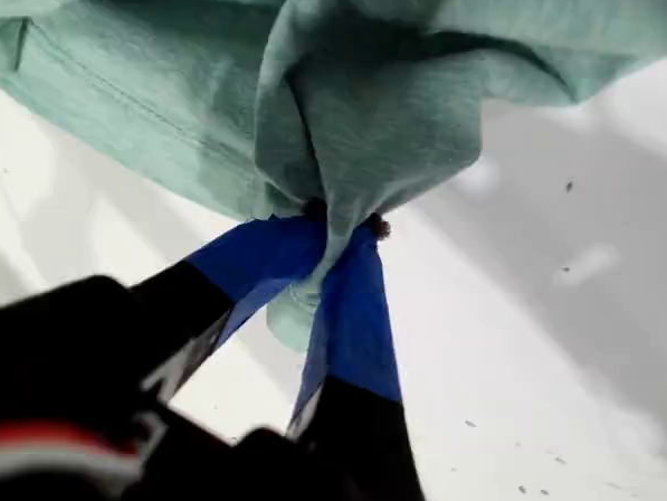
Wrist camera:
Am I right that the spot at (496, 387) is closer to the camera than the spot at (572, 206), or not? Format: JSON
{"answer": false}
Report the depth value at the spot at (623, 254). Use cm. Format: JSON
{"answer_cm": 15.8}
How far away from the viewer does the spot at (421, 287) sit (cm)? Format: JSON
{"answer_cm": 20.1}
